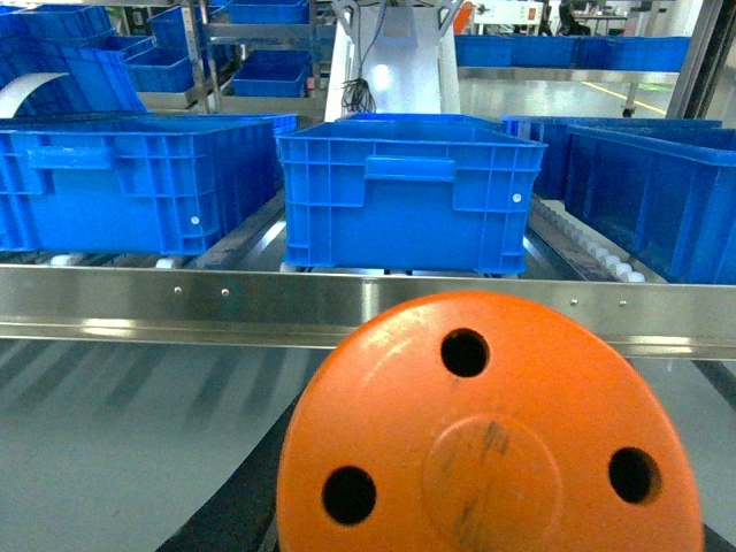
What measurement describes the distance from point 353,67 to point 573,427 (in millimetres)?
1730

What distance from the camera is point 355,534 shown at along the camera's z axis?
6.6 centimetres

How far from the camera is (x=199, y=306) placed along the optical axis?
554mm

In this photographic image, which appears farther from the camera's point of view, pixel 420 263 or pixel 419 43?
pixel 419 43

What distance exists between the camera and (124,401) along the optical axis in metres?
0.88

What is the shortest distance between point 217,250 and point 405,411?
1.879 ft

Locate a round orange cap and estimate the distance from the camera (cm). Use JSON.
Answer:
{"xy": [488, 449], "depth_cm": 6.8}

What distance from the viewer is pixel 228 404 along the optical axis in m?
0.88

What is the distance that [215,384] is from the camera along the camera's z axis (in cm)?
92.9

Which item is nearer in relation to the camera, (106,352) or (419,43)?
(106,352)

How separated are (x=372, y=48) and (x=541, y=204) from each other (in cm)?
98.9

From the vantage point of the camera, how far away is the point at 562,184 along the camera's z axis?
3.183 ft

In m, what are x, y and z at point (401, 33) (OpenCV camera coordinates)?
(0.092, -0.861, 1.564)

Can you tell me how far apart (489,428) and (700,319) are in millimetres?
618

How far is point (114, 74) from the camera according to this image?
1.24 m

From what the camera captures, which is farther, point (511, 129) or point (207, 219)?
point (511, 129)

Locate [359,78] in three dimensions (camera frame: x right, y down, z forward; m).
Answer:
(-0.054, -0.717, 1.588)

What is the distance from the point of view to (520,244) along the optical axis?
0.58 m
